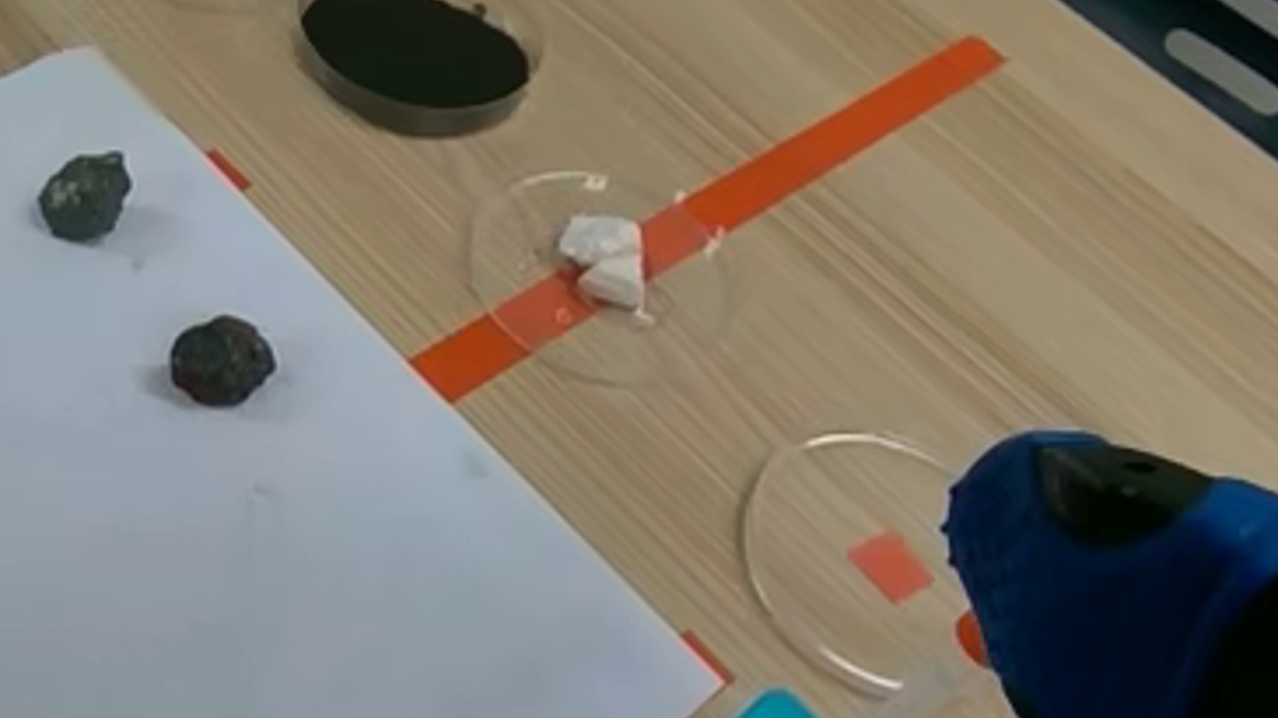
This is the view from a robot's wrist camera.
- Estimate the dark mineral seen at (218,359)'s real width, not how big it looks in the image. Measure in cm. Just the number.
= 2.5
